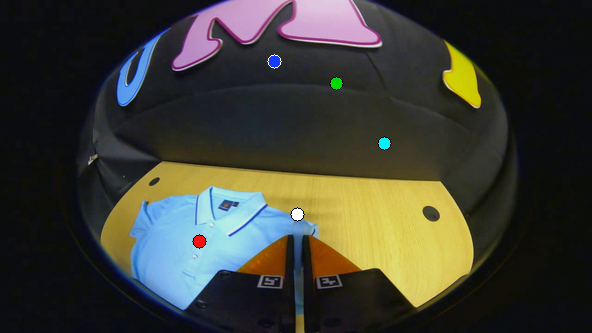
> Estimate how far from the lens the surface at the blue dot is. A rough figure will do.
approximately 160 millimeters
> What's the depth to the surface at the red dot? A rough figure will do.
approximately 206 millimeters
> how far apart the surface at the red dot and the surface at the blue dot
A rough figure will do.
approximately 370 millimeters
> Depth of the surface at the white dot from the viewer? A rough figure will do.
approximately 269 millimeters
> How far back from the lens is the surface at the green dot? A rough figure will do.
approximately 182 millimeters
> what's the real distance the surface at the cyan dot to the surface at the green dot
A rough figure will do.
approximately 158 millimeters
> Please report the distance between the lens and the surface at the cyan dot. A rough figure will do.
approximately 250 millimeters
